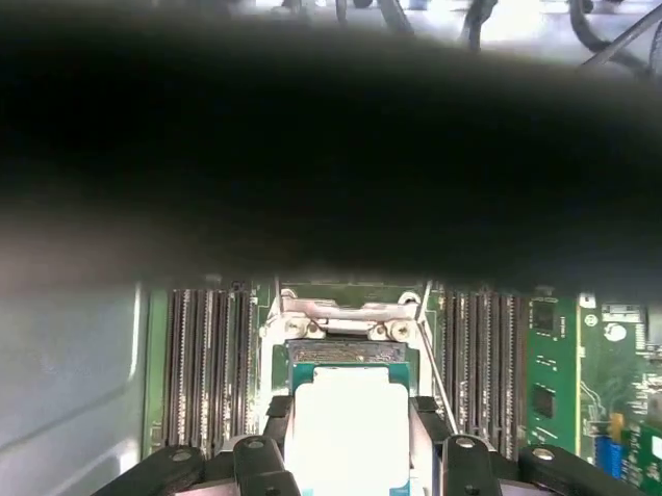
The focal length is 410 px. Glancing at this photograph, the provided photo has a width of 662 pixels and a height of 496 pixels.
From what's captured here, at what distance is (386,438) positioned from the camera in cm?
15.3

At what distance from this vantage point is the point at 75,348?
0.452 feet

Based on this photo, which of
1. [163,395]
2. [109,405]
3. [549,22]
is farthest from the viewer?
[549,22]

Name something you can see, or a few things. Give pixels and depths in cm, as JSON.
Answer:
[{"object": "cpu", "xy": [346, 424], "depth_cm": 15.2}]

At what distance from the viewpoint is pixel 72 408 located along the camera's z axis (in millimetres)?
138

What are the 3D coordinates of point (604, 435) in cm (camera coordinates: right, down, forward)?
(12.0, 8.2, 17.9)

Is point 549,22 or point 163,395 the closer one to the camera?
point 163,395

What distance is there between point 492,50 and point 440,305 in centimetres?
12.9

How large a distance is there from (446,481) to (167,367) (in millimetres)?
134

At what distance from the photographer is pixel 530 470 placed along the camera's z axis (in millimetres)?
104

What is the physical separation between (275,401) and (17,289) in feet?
0.29

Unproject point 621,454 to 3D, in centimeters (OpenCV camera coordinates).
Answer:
(12.0, 8.6, 16.9)

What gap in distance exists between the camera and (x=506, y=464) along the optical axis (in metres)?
0.11

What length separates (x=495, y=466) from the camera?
10.7 cm

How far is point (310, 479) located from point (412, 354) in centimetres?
6.6

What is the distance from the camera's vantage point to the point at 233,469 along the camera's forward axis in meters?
0.10

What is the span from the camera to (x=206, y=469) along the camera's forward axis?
0.337ft

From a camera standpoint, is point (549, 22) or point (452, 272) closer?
point (452, 272)
